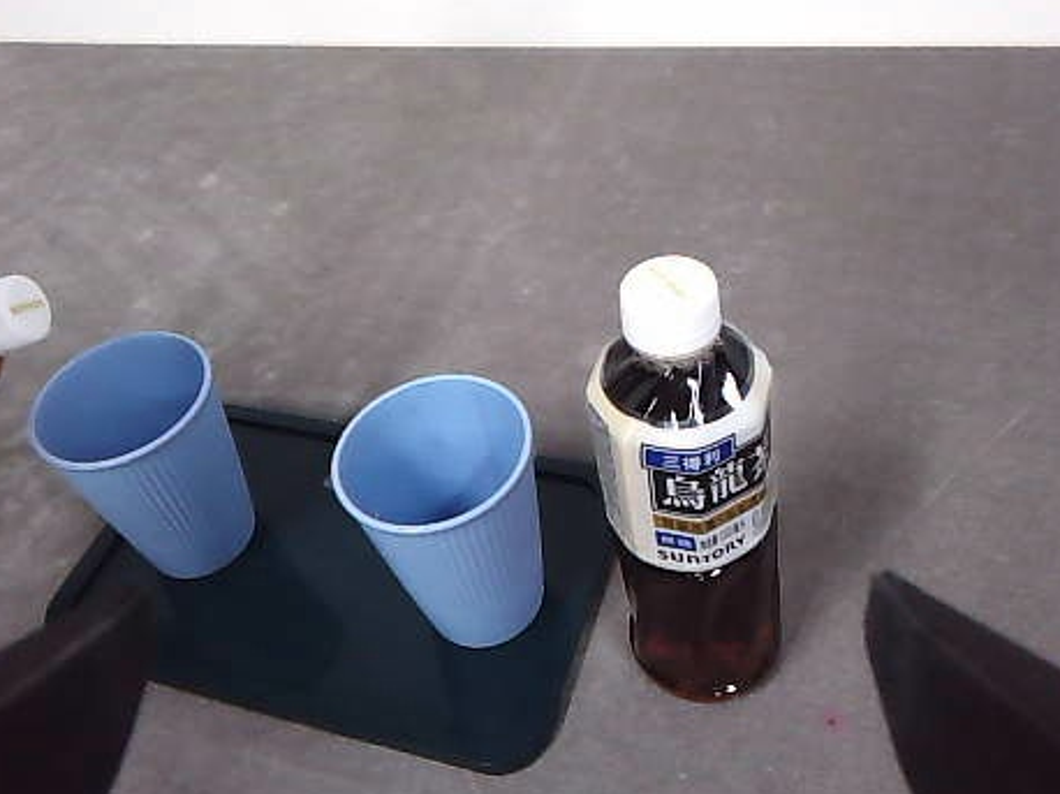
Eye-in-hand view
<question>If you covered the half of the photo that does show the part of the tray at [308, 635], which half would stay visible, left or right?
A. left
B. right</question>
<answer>B</answer>
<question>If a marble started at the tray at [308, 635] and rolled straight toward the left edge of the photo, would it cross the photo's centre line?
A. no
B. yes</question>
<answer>A</answer>
